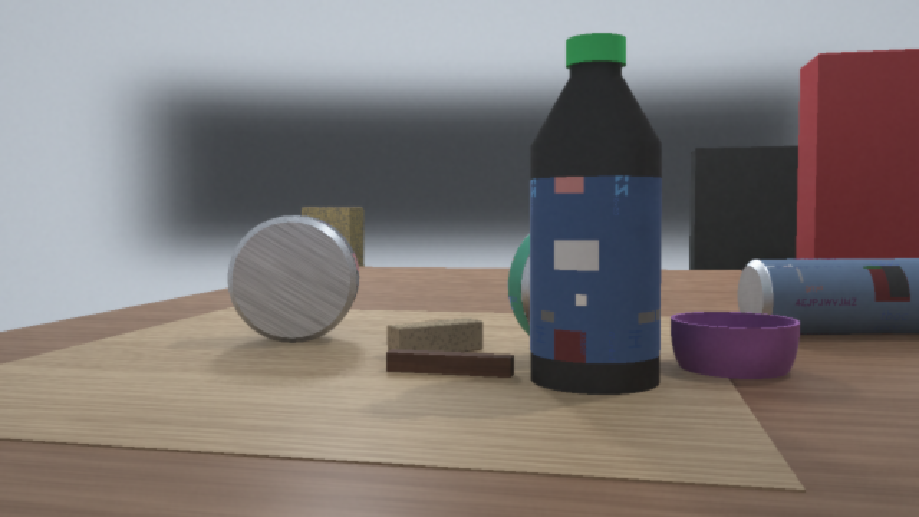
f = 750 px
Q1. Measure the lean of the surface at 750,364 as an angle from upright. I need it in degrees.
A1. 15°

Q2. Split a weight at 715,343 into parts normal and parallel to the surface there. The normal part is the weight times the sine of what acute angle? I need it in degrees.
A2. 4°

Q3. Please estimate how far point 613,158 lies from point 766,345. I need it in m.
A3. 0.13m

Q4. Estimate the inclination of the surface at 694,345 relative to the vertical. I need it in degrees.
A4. 7°

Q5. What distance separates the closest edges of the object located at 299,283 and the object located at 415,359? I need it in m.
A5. 0.09m

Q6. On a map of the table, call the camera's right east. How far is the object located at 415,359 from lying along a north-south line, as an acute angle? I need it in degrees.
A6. 75°

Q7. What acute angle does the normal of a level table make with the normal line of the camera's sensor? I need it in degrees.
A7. 87°

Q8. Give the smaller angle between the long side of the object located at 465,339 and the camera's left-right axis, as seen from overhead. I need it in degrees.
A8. 30°

